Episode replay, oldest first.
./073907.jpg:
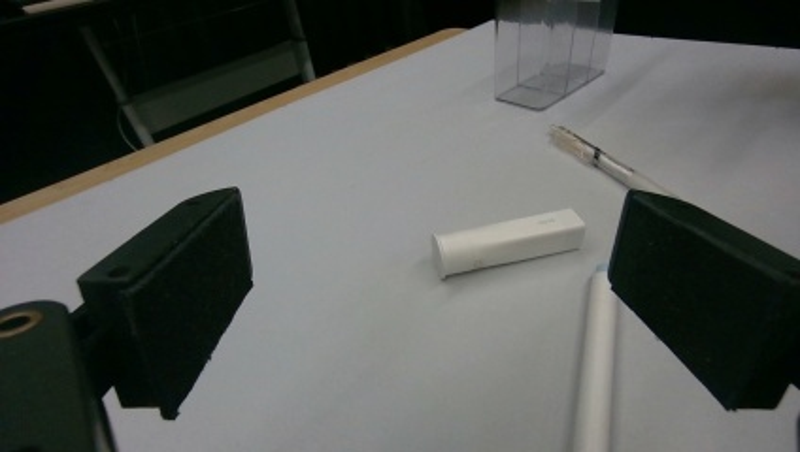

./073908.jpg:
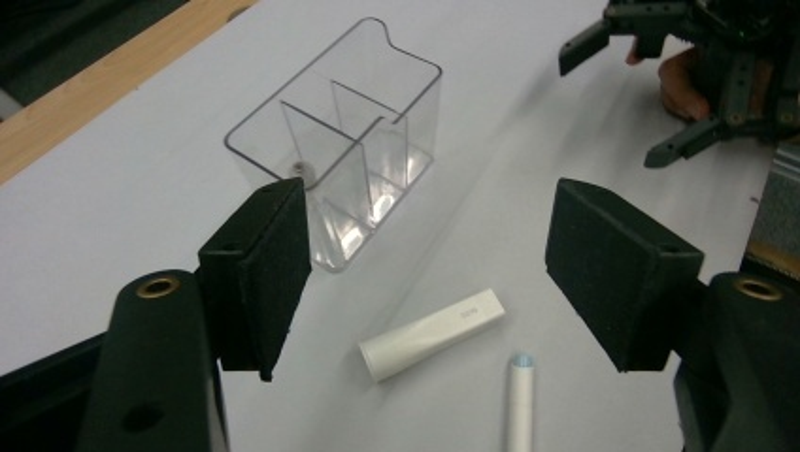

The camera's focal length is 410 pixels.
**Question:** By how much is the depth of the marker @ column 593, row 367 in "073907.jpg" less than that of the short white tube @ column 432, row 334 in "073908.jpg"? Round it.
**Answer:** 6 cm.

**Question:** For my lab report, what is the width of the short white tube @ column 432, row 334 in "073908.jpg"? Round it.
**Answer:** 2 cm.

